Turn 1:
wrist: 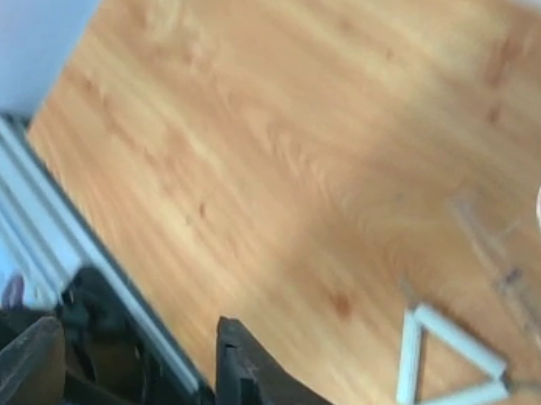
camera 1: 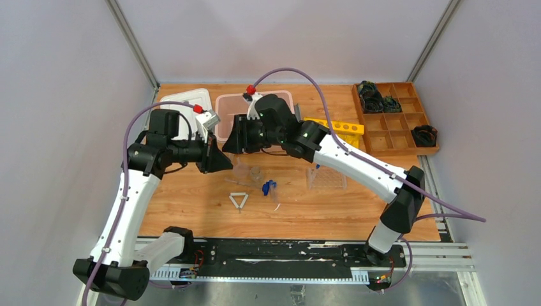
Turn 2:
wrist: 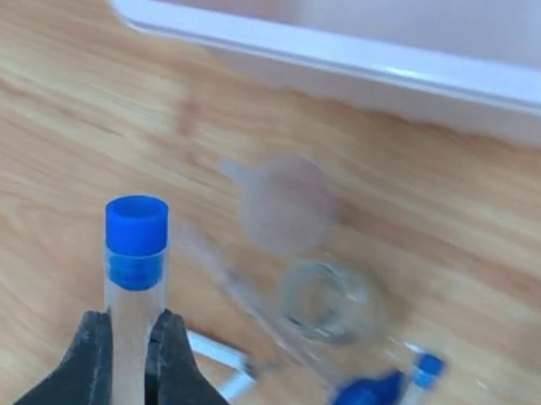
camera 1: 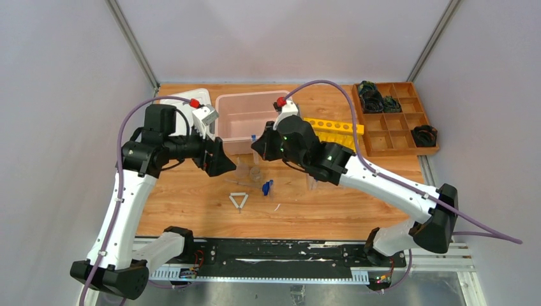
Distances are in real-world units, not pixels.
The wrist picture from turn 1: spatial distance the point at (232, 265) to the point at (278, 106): 11.7 cm
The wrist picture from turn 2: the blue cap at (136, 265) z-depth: 13.0 cm
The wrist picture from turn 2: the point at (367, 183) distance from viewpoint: 40.8 cm
